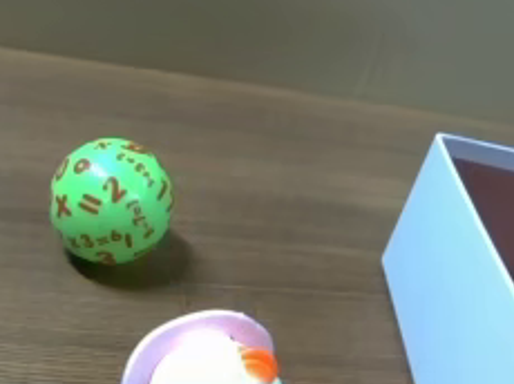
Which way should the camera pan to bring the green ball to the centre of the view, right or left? Left
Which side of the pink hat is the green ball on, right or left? Left
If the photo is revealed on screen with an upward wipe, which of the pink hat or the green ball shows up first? The pink hat
